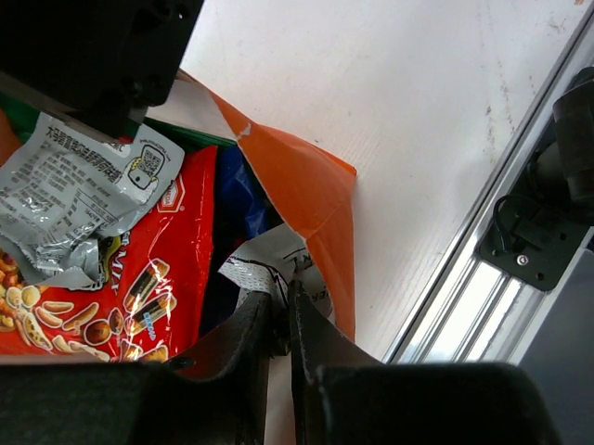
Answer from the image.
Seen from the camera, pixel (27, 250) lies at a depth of 17.4 cm.
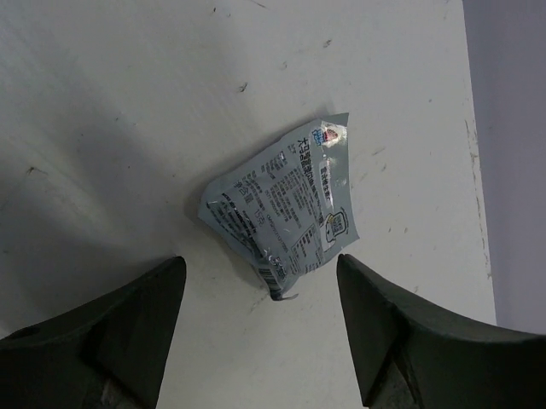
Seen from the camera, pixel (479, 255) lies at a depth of 43.6 cm.
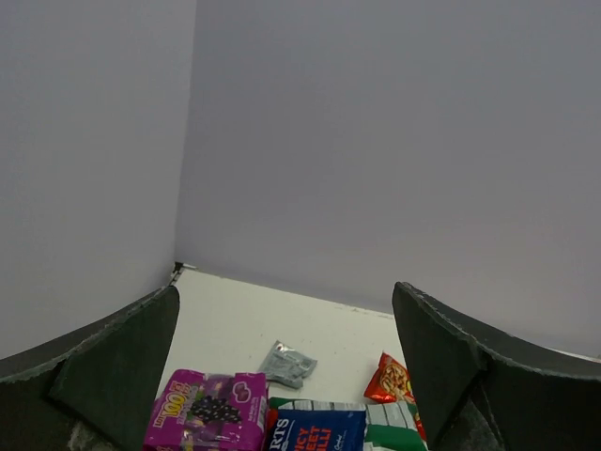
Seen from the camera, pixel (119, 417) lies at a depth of 9.8 cm.
